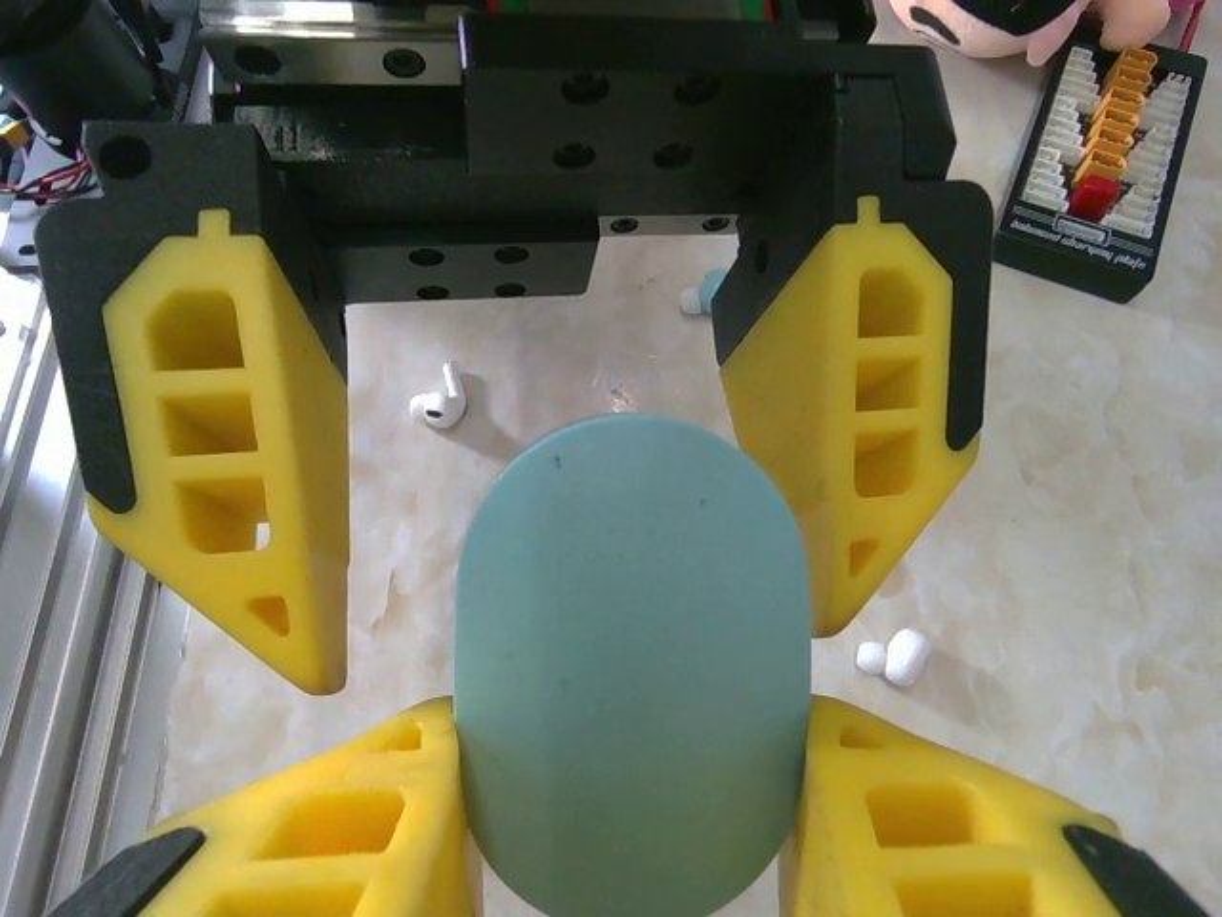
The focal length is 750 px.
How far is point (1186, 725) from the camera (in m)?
0.273
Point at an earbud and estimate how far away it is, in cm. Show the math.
Pixel: (440, 409)
Opposite edges: (425, 421), (461, 382)
Apparent span = √((461 − 425)² + (421 − 382)²) = 53 px
Physical span ≈ 2.3 cm
Depth = focal length × physical span / apparent span = 750 × 2.3 / 53 = 32.5 cm
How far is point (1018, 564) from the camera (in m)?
0.297
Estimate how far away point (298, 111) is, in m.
0.112
